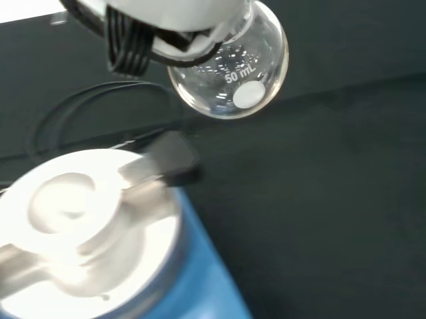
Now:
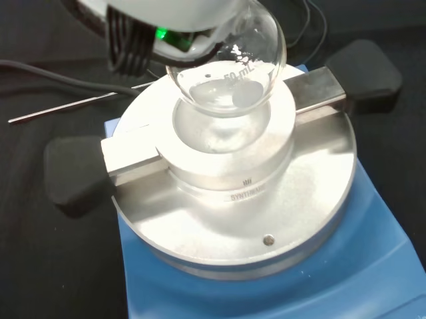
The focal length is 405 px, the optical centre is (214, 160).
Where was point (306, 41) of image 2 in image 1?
[174, 126]
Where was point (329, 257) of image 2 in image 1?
[167, 304]
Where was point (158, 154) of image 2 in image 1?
[9, 243]
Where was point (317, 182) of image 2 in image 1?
[149, 244]
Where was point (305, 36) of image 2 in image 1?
[173, 121]
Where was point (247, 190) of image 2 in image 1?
[89, 259]
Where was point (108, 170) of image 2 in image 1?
out of view
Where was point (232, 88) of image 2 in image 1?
moved
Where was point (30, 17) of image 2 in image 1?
out of view
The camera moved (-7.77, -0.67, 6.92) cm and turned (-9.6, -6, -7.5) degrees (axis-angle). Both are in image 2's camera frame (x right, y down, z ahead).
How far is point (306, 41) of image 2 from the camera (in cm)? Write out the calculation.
Same point in image 1: (174, 126)
Lens distortion: small
Corrected for the turn = (174, 126) rotated by (9.6, 6, 7.5) degrees = (225, 54)
Disparity in x = 225 - 306 = -81 px
Pixels from centre = 225 - 214 = 11 px
Depth = (focal length · move right - pixels from centre · move ahead) / disparity = (405 · (-7.77) - 11 · 6.92) / (-81) = (-3146.85 - 76.12) / (-81) = -3222.97 / (-81) = 39.8 cm
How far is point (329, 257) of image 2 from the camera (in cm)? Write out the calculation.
Same point in image 1: (167, 304)
Lens distortion: small
Corrected for the turn = (167, 304) rotated by (9.6, 6, 7.5) degrees = (198, 226)
Disparity in x = 198 - 329 = -131 px
Pixels from centre = 198 - 214 = -16 px
Depth = (focal length · move right - pixels from centre · move ahead) / disparity = (405 · (-7.77) - (-16) · 6.92) / (-131) = (-3146.85 - (-110.72)) / (-131) = -3036.13 / (-131) = 23.2 cm
